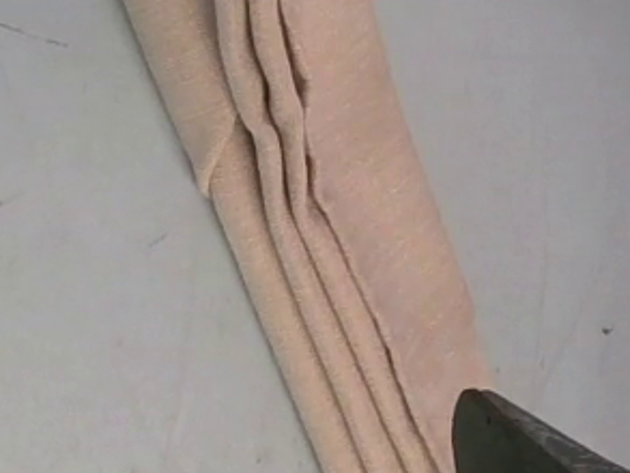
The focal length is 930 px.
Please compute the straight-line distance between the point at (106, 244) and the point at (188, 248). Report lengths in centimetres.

Around 3.2 cm, point to point.

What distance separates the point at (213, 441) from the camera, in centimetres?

I'd estimate 31.0 cm.

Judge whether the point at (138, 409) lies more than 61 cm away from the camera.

nope

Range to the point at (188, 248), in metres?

Its depth is about 0.298 m.

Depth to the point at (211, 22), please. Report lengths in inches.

10.8 in from the camera.

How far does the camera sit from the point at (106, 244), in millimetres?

About 275 mm from the camera.

